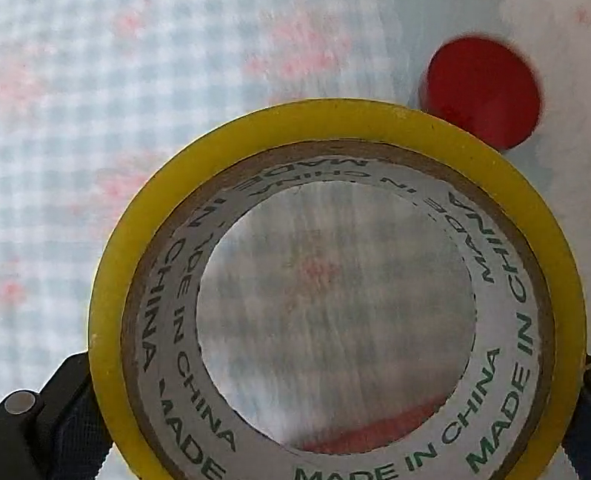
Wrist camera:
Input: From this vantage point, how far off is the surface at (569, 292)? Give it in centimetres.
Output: ~7.6 centimetres
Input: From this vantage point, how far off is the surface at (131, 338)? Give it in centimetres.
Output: ~8.4 centimetres
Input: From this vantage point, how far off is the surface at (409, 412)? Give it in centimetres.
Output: ~15.7 centimetres
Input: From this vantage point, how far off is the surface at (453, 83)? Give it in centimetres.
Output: ~15.7 centimetres
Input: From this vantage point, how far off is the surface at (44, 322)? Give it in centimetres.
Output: ~17.0 centimetres
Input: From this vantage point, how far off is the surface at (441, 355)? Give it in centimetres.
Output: ~15.9 centimetres
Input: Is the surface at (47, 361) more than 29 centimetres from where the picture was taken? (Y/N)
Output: N
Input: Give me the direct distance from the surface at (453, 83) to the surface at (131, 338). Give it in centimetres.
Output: ~14.1 centimetres
